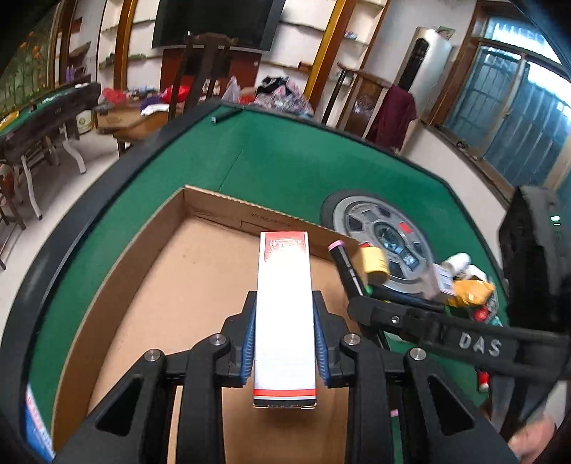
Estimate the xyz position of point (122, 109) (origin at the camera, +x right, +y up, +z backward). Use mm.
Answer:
(-1591, 1287, -1420)

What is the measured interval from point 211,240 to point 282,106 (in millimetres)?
1681

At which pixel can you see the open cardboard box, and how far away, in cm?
[200,257], 20.5 cm

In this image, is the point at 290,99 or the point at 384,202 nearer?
the point at 384,202

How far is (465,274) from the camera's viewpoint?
26.8 cm

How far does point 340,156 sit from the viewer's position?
18.28 inches

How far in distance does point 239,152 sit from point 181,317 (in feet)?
0.972

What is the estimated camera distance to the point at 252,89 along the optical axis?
5.516 feet

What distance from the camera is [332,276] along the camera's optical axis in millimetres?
233

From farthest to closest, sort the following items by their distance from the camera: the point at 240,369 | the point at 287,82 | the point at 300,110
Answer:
1. the point at 300,110
2. the point at 287,82
3. the point at 240,369

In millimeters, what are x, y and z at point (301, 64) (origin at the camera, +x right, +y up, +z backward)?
(156, 1634, -1553)

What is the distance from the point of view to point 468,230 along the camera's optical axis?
0.456 m

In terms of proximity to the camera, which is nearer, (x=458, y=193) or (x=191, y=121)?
(x=191, y=121)

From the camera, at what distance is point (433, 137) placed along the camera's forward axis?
4.823 feet

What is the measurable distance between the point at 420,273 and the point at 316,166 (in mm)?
264

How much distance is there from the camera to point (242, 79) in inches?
65.85

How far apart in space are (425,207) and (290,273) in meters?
0.475

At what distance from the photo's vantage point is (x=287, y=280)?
10.6 cm
